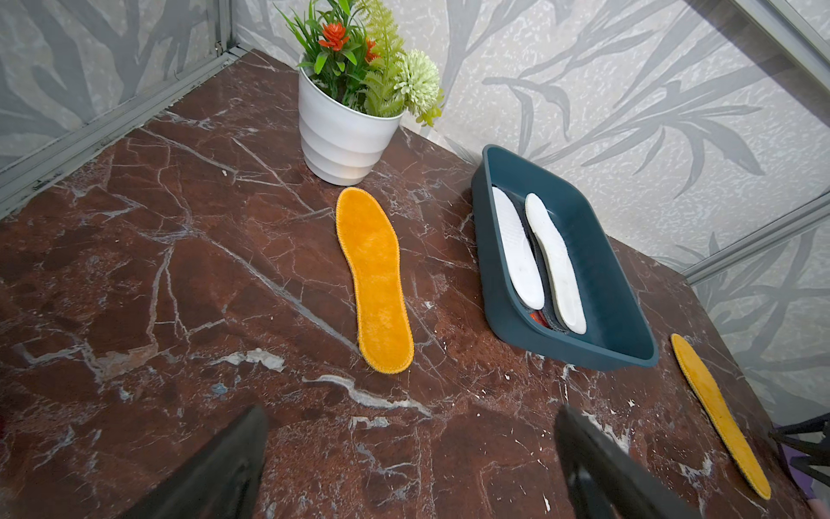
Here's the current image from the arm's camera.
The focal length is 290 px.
Q1. Looking at the gripper camera image, is the yellow insole at pixel (x=367, y=236) wider than 8.4 cm?
A1. Nope

Q2. Would moving the teal storage box at pixel (x=601, y=352) left or right bring it to the horizontal centre of the image?
A2. Left

Q3. Keeping the white insole at pixel (x=523, y=269) where it is, which way must the plant pot at pixel (x=347, y=137) be moved to reach it, right or left?
A3. Right

Q4. To reach the white insole at pixel (x=523, y=269), does the yellow insole at pixel (x=367, y=236) need to go left or right, judging by the image?
A4. Right

Q5. On the screen, to get to the teal storage box at pixel (x=601, y=352), which vertical direction does the white insole at pixel (x=523, y=269) need to take?
A5. Down

Q6. As seen in the frame, should the yellow insole at pixel (x=367, y=236) be carried up or down to reach the plant pot at pixel (x=347, y=137)?
A6. Up

